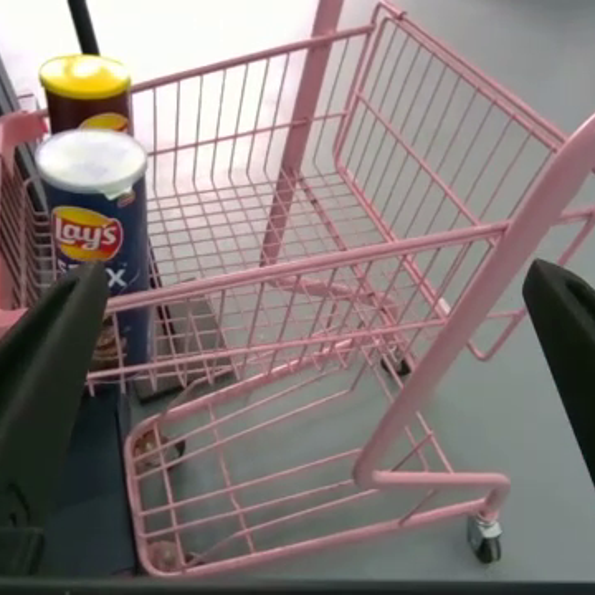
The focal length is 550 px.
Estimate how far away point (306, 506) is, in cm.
102.4
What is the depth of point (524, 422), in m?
1.18
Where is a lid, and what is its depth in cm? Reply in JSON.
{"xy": [80, 76], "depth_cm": 42.2}
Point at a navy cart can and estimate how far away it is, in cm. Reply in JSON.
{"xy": [91, 159], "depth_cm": 34.2}
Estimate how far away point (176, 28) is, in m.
2.32
